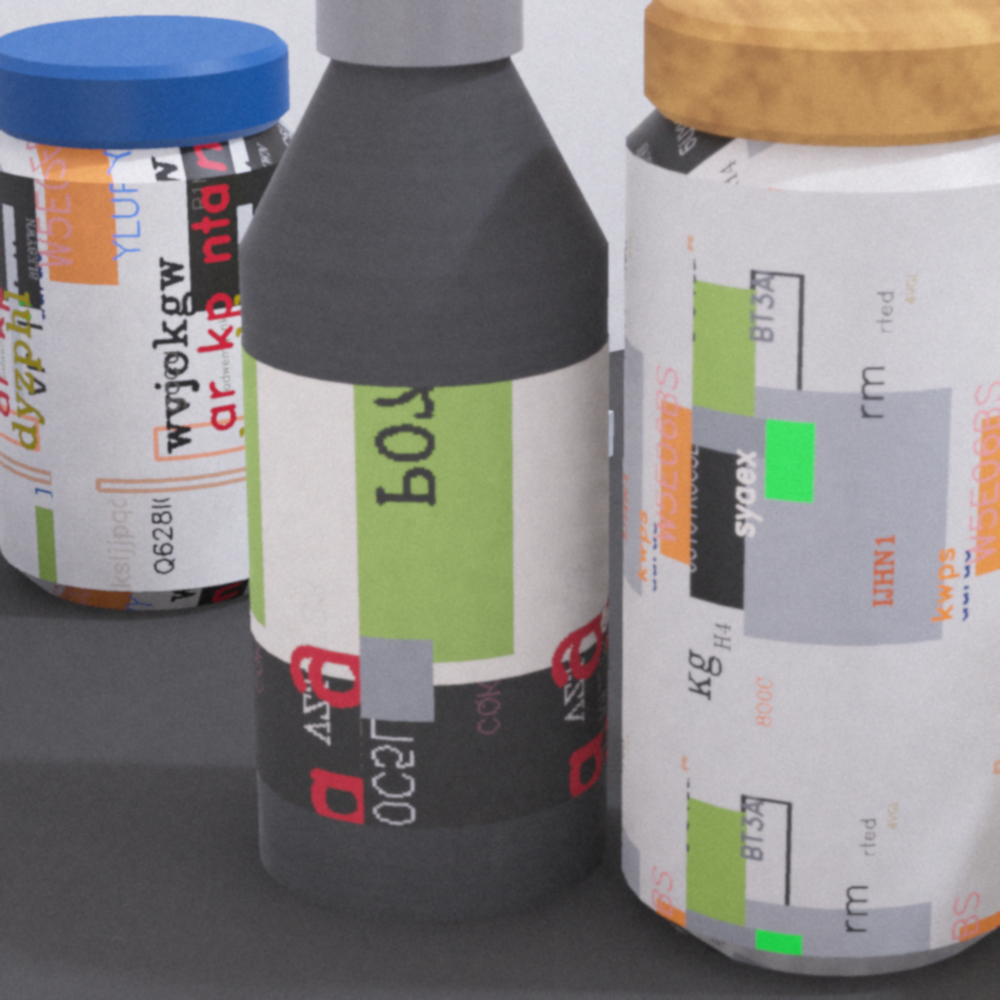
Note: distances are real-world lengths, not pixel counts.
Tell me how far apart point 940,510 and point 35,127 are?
0.21 meters

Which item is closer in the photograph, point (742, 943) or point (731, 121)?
point (731, 121)

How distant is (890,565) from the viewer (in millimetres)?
423

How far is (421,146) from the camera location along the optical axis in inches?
17.30

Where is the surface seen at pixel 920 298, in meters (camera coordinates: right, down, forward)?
(0.055, -0.026, 0.412)

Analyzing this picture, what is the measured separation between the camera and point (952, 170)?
0.41 metres

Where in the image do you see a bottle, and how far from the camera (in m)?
(427, 479), 0.445 m

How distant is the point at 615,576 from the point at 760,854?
171 mm

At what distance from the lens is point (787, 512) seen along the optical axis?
0.42m

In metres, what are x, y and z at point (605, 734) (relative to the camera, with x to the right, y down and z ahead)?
(0.016, 0.036, 0.481)

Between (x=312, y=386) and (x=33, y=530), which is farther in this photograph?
(x=33, y=530)

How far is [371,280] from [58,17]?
23.7 cm

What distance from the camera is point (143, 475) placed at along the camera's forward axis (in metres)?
0.58

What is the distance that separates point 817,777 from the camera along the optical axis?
0.43 m

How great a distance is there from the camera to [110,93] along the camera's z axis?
557mm

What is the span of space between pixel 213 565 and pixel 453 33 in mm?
173

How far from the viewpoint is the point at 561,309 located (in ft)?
1.46

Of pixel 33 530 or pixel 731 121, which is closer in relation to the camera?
pixel 731 121
